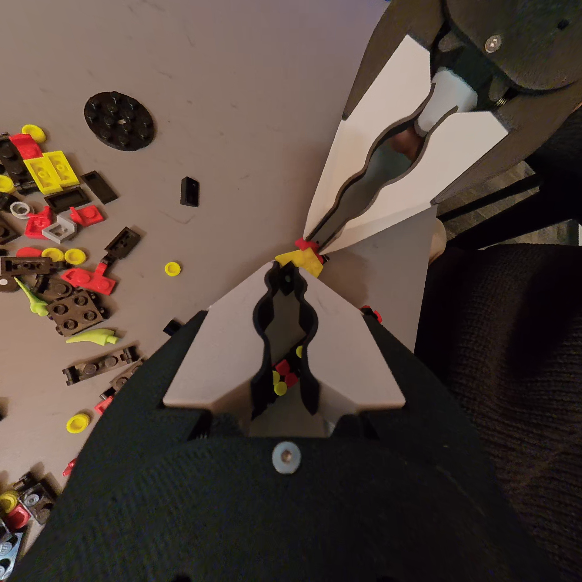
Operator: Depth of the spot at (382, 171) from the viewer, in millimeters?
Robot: 217 mm
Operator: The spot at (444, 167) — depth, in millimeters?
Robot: 119 mm
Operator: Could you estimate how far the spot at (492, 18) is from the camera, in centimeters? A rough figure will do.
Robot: 10 cm
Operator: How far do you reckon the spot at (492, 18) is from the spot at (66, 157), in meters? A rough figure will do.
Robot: 0.20 m
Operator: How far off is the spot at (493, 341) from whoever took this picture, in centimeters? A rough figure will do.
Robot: 18 cm
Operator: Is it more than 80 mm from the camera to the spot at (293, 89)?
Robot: yes
